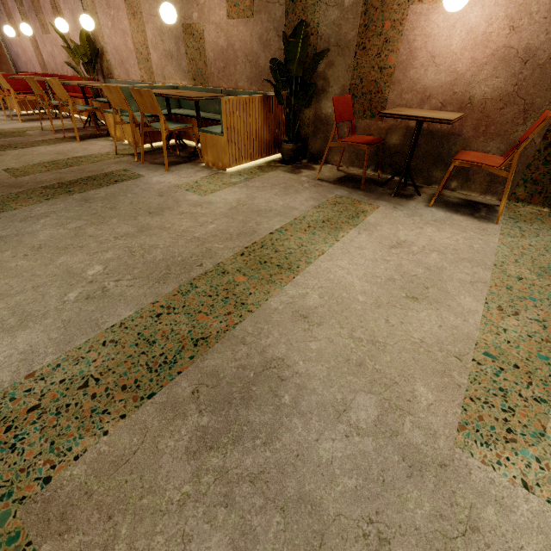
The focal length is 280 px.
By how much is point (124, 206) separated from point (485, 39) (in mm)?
3631

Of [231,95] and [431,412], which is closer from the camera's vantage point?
[431,412]

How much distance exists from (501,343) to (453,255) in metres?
0.85

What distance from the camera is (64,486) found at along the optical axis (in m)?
0.86

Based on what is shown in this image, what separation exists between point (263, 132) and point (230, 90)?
117 cm

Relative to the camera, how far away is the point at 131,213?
2.47 metres

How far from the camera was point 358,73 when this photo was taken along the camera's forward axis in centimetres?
321

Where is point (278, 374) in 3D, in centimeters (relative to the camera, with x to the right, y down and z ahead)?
(1, 43, 120)

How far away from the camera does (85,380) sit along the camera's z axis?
1156mm

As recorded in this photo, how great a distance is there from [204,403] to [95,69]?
8145 mm

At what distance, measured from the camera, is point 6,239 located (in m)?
2.04

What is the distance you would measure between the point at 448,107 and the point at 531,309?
7.70 ft

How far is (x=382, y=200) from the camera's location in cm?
289

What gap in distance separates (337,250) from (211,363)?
1.26 metres

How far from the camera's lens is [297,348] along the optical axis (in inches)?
51.9

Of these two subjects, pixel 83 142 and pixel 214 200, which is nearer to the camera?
pixel 214 200

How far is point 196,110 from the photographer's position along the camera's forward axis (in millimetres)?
3793

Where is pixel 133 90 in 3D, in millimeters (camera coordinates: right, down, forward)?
(-1624, -2117, 3158)

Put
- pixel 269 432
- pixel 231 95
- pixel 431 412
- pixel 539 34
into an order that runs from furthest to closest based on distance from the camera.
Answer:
pixel 231 95, pixel 539 34, pixel 431 412, pixel 269 432

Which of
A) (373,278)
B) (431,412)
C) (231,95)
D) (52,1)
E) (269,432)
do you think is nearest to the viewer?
(269,432)

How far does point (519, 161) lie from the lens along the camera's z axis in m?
2.72

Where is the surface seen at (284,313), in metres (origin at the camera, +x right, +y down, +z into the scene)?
(0.05, 0.21, 1.50)

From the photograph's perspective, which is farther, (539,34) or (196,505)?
(539,34)
